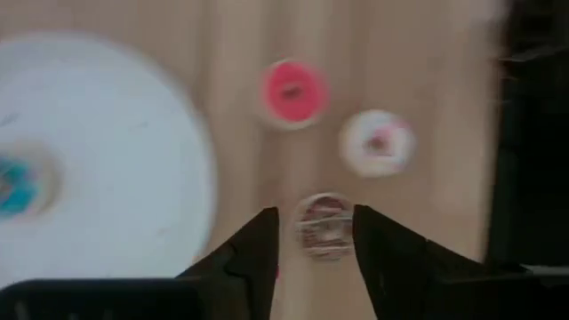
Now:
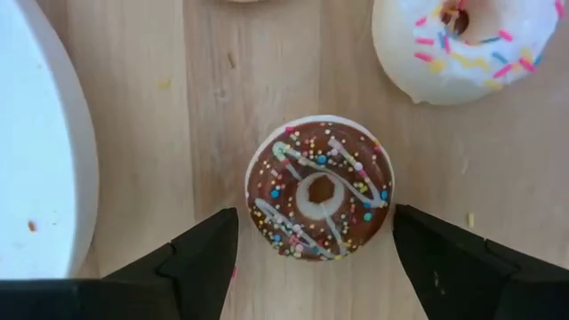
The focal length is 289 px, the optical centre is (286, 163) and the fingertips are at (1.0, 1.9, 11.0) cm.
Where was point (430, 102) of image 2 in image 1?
[367, 176]
